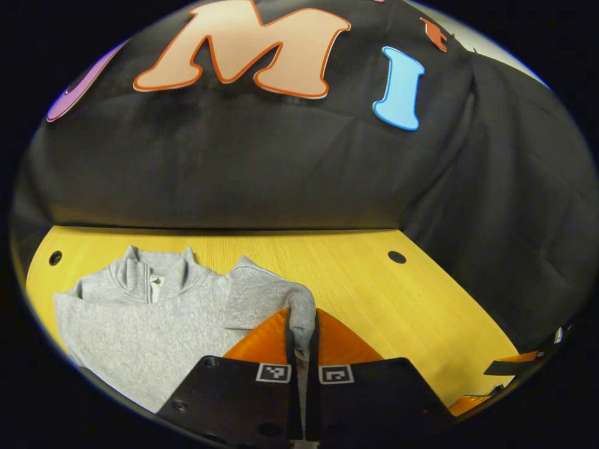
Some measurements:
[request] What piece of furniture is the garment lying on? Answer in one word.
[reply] Table
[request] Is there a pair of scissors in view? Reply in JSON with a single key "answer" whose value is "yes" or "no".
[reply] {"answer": "no"}
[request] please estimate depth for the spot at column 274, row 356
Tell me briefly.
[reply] From the viewpoint of this photo, the spot at column 274, row 356 is 75 mm away.
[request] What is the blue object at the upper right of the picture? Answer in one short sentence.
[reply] It is a blue letter I on the black cloth.
